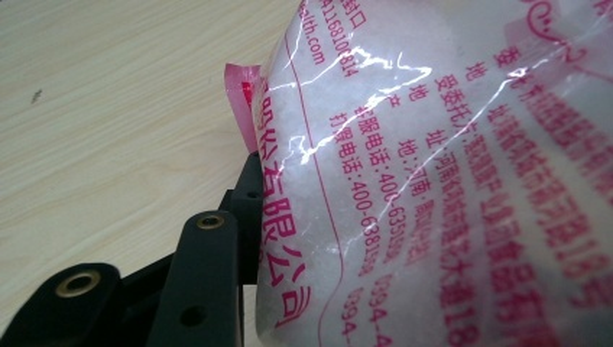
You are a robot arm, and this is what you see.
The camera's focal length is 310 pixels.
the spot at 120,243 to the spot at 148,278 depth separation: 0.097 m
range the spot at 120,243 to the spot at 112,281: 0.125 m
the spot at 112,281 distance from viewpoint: 0.056 m
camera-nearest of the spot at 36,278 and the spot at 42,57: The spot at 36,278
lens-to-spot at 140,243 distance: 0.161 m
